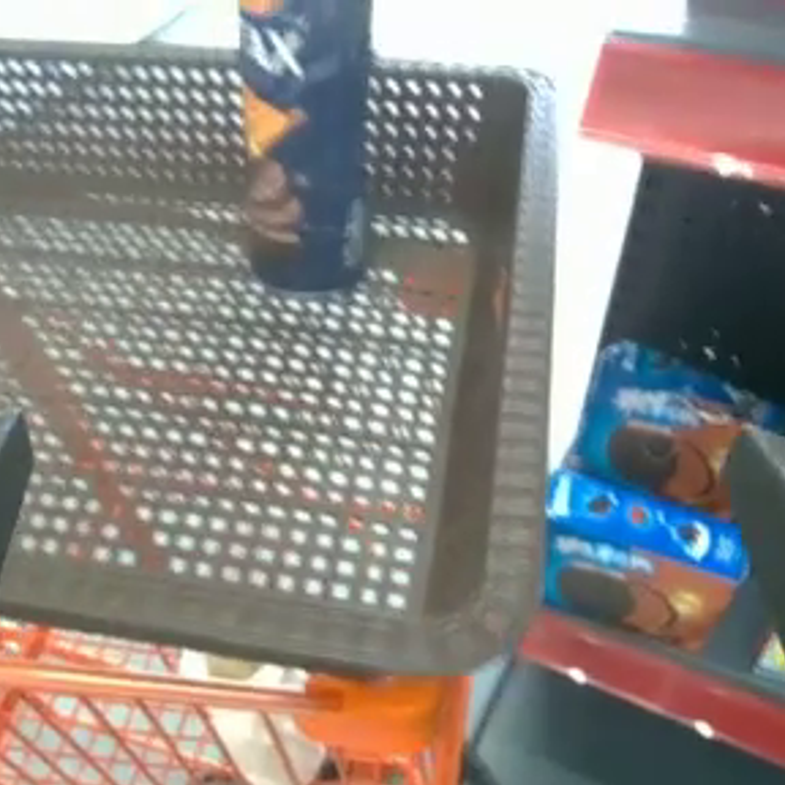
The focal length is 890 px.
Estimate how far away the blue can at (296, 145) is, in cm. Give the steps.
Physical span ~ 5.2 cm
Edges: (246, 145), (363, 145)
Apparent span = 363 - 246 = 117 px
Distance from the camera = focal length * physical span / apparent span = 890 * 5.2 / 117 = 39.6 cm
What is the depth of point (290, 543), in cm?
36.5
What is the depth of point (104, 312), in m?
0.463
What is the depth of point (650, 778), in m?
1.042
